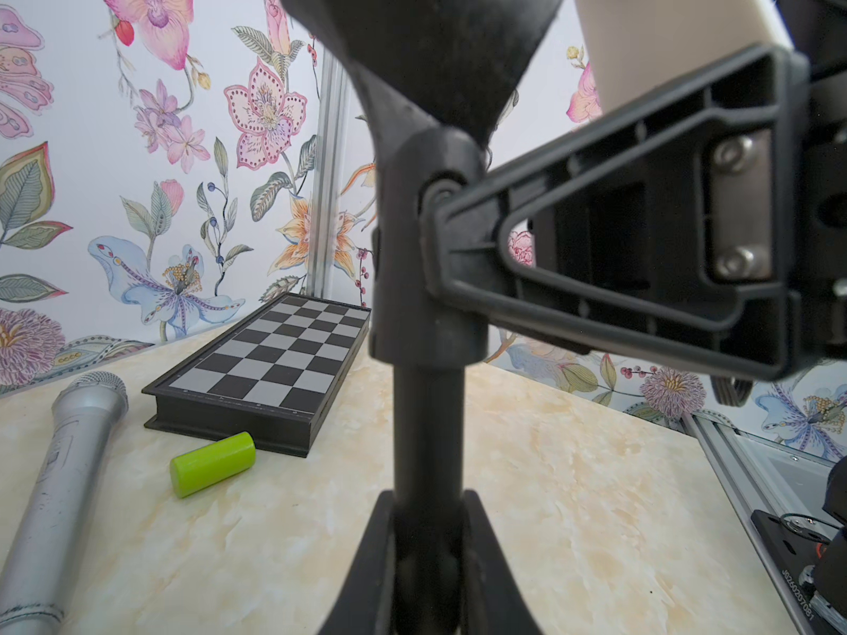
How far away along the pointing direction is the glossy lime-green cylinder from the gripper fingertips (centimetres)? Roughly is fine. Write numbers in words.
fourteen centimetres

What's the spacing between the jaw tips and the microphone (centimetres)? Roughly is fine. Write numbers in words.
twenty-nine centimetres

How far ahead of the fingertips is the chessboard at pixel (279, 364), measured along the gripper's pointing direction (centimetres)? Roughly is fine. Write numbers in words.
twenty-eight centimetres

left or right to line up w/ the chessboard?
left

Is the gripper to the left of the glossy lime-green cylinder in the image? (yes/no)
no

